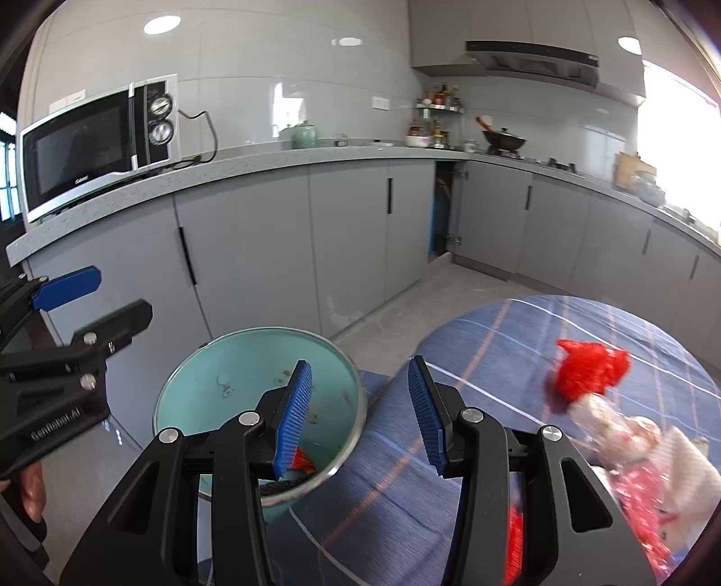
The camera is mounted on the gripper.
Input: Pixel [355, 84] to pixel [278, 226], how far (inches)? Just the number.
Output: 51.5
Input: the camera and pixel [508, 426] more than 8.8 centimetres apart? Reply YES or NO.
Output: YES
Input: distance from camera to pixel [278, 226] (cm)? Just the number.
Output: 75.3
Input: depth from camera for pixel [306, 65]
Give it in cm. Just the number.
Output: 109.7
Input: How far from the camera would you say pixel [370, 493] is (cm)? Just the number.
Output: 14.8
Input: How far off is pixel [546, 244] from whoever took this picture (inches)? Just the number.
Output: 55.1
